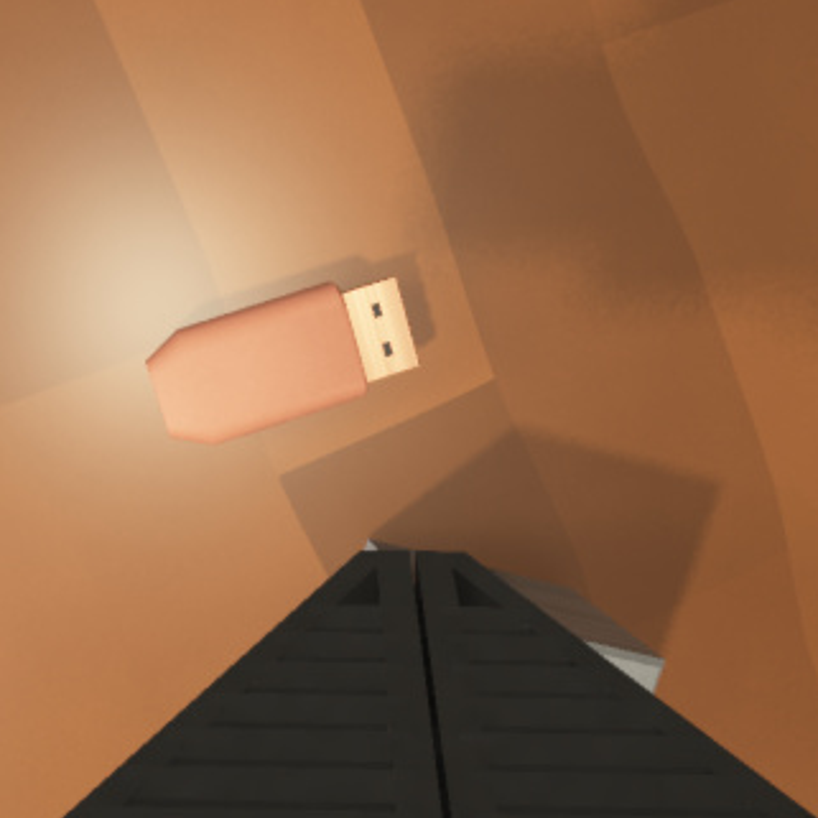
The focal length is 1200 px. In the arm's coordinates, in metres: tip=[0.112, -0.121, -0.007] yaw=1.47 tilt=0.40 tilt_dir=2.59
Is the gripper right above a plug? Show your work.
Plug: at (279, 360)
Where the gripper would land: (299, 451)
Error right in the image ≈ -0.005 m
Error up in the image ≈ 0.016 m
Image right, in the arm's axes = (cos(yaw), sin(yaw)) = (cos(1.47), sin(1.47)) = (0.101, 0.995)
Image up, in the arm's axes = (-sin(yaw), cos(yaw)) = (-0.995, 0.101)
Move = error right * image right + error up * image up = -0.005 * (0.101, 0.995) + 0.016 * (-0.995, 0.101) = (-0.016, -0.003) m
Goal = tip + move = (0.112, -0.121) + (-0.016, -0.003) = (0.096, -0.124) m
Length of the move = sqrt((-0.016)^2 + (-0.003)^2) = 0.016 m
Lined up (within 0.02 m)? 0.016 < 0.02, so yes
